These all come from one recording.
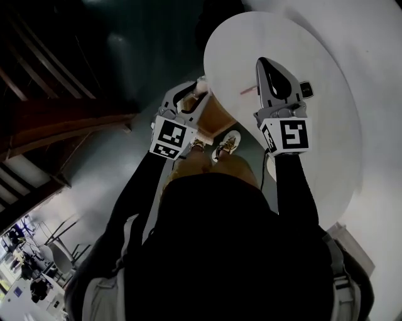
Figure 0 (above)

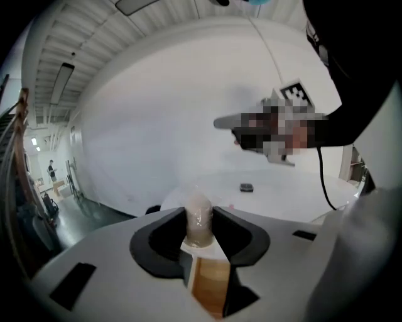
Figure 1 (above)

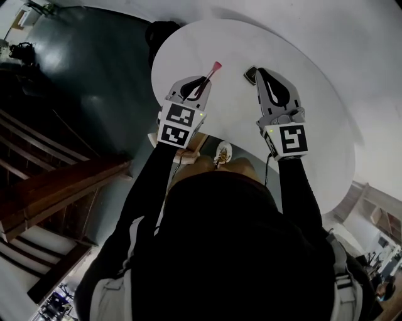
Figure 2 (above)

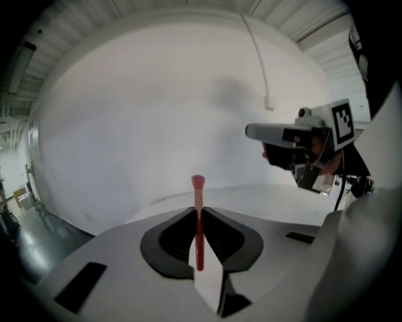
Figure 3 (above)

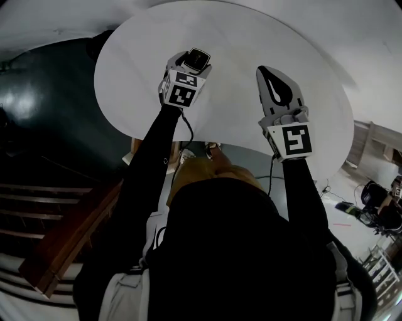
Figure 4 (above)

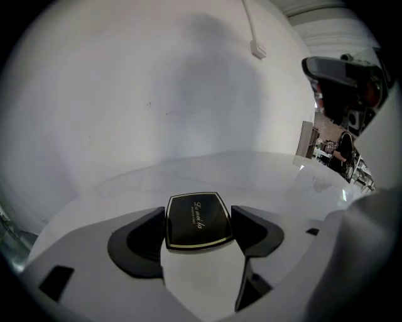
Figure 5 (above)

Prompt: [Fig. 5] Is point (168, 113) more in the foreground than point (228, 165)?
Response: yes

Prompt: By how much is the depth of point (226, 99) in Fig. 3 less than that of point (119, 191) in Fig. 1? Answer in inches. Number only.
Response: 23

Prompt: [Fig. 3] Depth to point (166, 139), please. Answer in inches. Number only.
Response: 21

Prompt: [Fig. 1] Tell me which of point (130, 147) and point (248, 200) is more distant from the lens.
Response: point (130, 147)

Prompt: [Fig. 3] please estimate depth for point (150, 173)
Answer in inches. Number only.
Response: 22

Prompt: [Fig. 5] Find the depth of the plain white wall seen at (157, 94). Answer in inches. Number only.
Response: 10

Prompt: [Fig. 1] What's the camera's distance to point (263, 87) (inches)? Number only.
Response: 21

